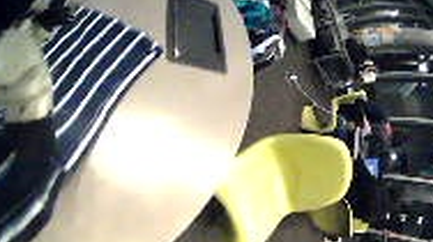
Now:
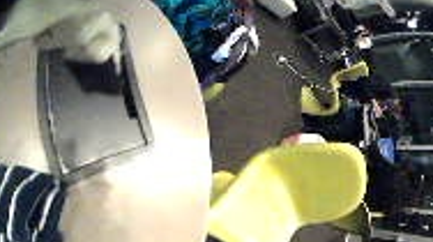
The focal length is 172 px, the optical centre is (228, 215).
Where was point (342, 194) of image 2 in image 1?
[328, 183]
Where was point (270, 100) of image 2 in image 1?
[276, 109]
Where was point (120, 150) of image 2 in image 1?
[207, 63]
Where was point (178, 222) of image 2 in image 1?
[227, 119]
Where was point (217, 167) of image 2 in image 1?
hidden
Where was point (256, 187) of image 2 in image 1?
[258, 164]
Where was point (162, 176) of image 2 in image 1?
[225, 88]
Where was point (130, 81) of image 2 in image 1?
[218, 35]
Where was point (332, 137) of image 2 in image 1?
hidden
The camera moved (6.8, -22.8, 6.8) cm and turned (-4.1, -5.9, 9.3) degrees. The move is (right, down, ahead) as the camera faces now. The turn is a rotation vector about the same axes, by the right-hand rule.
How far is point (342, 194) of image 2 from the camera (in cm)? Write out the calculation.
In image 1: (328, 183)
Lens distortion: too large to triangulate
Estimated depth ≈ 69.3 cm
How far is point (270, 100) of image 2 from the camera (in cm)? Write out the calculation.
In image 1: (276, 109)
Lens distortion: too large to triangulate
Estimated depth ≈ 138.4 cm
